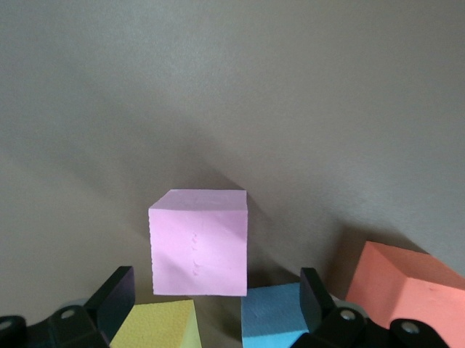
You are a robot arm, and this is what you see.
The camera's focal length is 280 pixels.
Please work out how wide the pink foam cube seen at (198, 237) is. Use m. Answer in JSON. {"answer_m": 0.061}
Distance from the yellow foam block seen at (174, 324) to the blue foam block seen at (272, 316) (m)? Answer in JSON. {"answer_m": 0.078}
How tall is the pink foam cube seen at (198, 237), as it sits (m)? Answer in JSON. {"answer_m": 0.062}
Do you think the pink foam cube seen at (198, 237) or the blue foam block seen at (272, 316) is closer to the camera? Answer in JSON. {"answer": "pink foam cube"}
